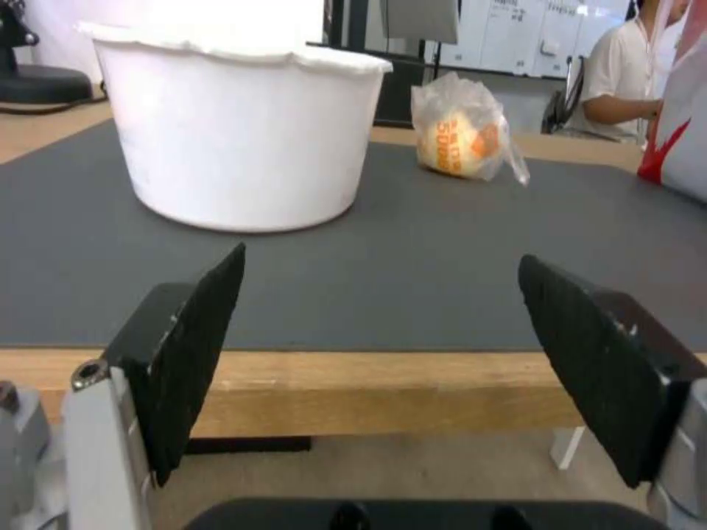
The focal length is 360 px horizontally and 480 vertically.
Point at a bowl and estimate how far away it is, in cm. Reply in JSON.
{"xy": [236, 133], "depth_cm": 22.8}
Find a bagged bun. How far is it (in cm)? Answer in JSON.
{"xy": [461, 133], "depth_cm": 40.6}
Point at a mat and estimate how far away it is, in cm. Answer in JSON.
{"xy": [412, 271], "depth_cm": 25.0}
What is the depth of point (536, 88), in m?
3.07
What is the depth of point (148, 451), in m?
0.08
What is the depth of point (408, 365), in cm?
17.7
